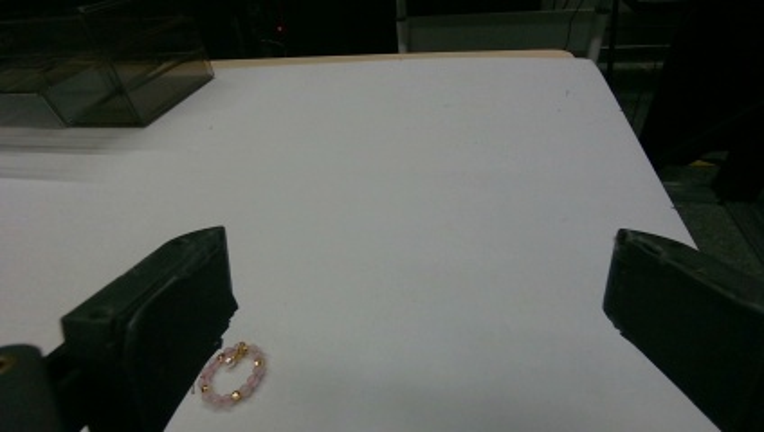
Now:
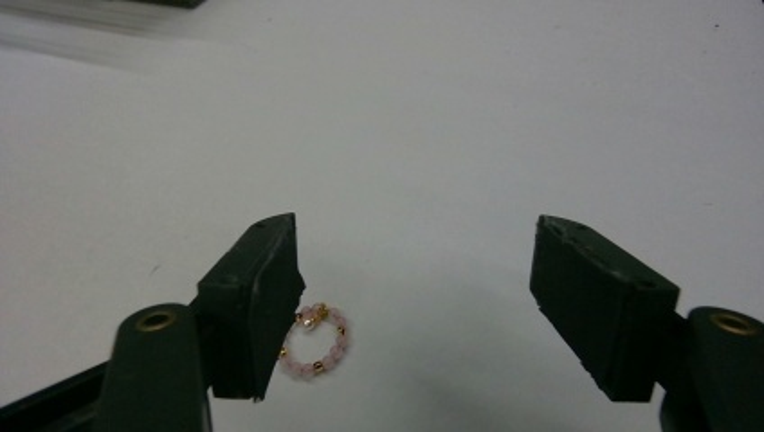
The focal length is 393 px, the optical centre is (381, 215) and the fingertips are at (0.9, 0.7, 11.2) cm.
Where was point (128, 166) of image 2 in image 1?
[76, 259]
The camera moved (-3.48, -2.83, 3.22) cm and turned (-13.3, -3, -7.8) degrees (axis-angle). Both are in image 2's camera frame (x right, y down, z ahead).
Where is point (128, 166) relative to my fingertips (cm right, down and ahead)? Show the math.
Same point in image 1: (76, 259)
Lens distortion: small
Corrected for the turn = (76, 259) rotated by (13.3, 3, 7.8) degrees = (107, 128)
Parallax in y = 128 - 166 = -38 px
Pixels from centre = 128 - 215 = -87 px
Depth = (focal length * move down - pixels from centre * move ahead) / parallax = (393 * (-2.83) - (-87) * 3.22) / (-38) = (-1112.19 - (-280.14)) / (-38) = -832.05 / (-38) = 21.9 cm
Right of the camera = (x - centre x) * depth / focal length = (128 - 381) * 21.9 / 393 = -14.1 cm
Down from the camera = (y - centre y) * depth / focal length = (166 - 215) * 21.9 / 393 = -2.7 cm
Offset = (right, down, depth) - fingertips = (-14.1, -2.7, 21.9) - (0.9, 0.7, 11.2) = (-15.0, -3.4, 10.7) cm
Would the fingertips close on that exact spot? no
